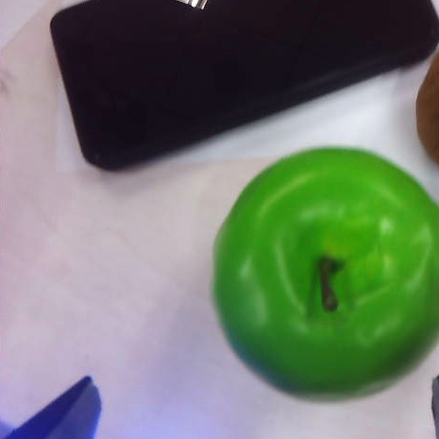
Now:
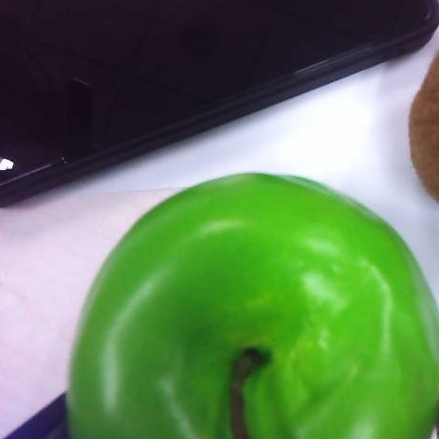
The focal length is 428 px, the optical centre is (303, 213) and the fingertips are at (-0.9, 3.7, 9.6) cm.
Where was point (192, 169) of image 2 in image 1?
[252, 147]
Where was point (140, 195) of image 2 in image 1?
[214, 165]
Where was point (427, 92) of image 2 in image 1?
[427, 81]
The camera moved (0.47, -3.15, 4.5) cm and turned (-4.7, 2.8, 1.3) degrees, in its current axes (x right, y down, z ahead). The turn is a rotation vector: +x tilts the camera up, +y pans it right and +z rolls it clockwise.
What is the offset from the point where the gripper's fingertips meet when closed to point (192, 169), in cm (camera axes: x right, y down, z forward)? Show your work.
In image 1: (252, 147)
Lens distortion: small
Without the rotation = (252, 147) rotated by (4.7, -2.8, -1.3) degrees = (228, 111)
Shift in y = 111 - 169 = -58 px
Pixels from centre = 111 - 213 = -102 px
Depth = (focal length * move down - pixels from centre * move ahead) / shift = (428 * (-3.15) - (-102) * 4.5) / (-58) = (-1348.2 - (-459)) / (-58) = -889.2 / (-58) = 15.3 cm
Right of the camera = (x - centre x) * depth / focal length = (192 - 303) * 15.3 / 428 = -4.0 cm
Down from the camera = (y - centre y) * depth / focal length = (169 - 213) * 15.3 / 428 = -1.6 cm
Offset = (right, down, depth) - fingertips = (-4.0, -1.6, 15.3) - (-0.9, 3.7, 9.6) = (-3.1, -5.3, 5.7) cm
If I closed now, would that point be between the fingertips? no
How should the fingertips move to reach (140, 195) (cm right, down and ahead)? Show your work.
In image 1: (214, 165)
Lens distortion: small
Without the rotation = (214, 165) rotated by (4.7, -2.8, -1.3) degrees = (189, 131)
Shift in y = 131 - 195 = -64 px
Pixels from centre = 131 - 213 = -82 px
Depth = (focal length * move down - pixels from centre * move ahead) / shift = (428 * (-3.15) - (-82) * 4.5) / (-64) = (-1348.2 - (-369)) / (-64) = -979.2 / (-64) = 15.3 cm
Right of the camera = (x - centre x) * depth / focal length = (140 - 303) * 15.3 / 428 = -5.8 cm
Down from the camera = (y - centre y) * depth / focal length = (195 - 213) * 15.3 / 428 = -0.6 cm
Offset = (right, down, depth) - fingertips = (-5.8, -0.6, 15.3) - (-0.9, 3.7, 9.6) = (-4.9, -4.3, 5.7) cm
If I closed now, would that point be between the fingertips? no
